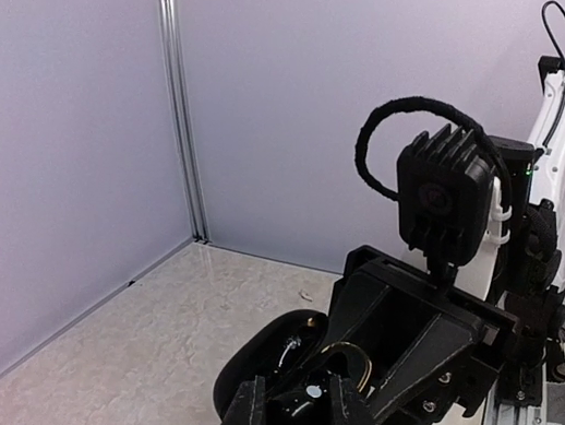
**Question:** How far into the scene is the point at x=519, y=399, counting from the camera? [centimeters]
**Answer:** 40.6 cm.

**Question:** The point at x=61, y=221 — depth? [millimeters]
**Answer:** 658 mm.

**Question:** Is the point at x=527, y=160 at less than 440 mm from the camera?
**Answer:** Yes.

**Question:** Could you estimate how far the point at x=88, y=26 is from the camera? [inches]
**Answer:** 24.9 in.

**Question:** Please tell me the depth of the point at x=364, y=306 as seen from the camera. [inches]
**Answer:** 6.6 in.

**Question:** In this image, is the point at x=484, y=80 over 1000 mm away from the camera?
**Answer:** No.

